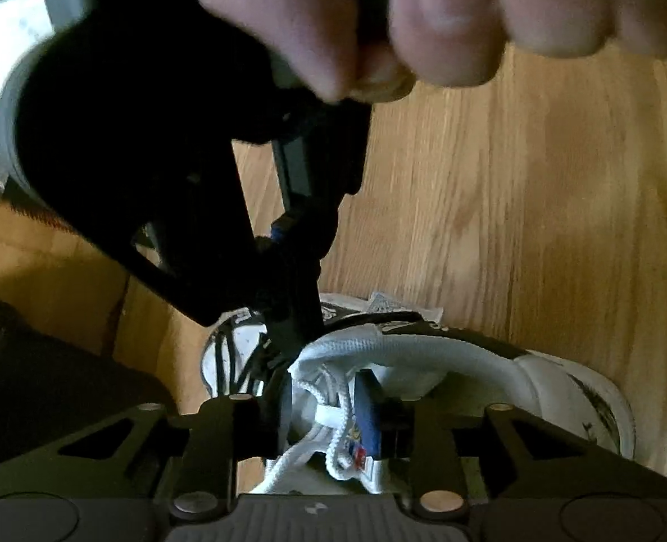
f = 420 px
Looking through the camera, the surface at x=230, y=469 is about 6.8 cm away.
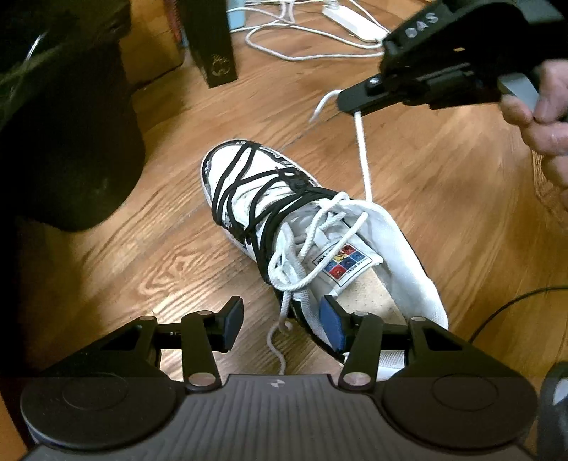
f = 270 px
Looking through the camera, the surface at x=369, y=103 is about 15.4 cm away.
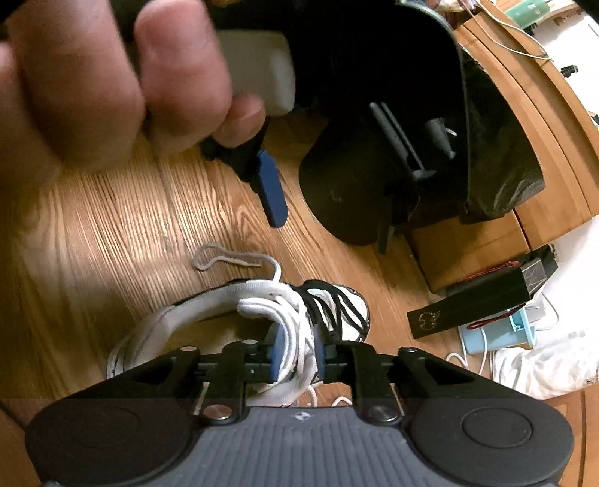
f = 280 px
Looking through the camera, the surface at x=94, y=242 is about 20.6 cm away.
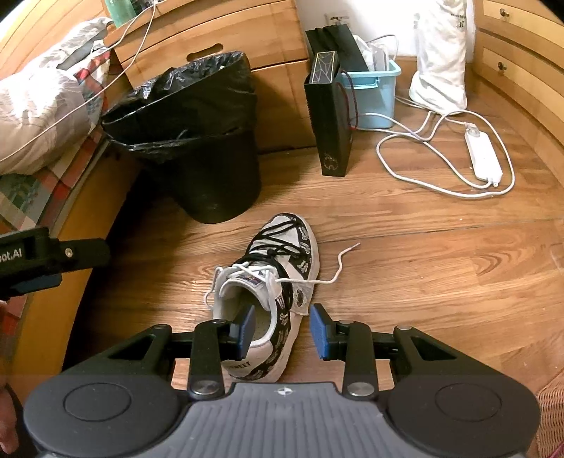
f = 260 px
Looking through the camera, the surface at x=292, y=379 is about 32.6 cm away.
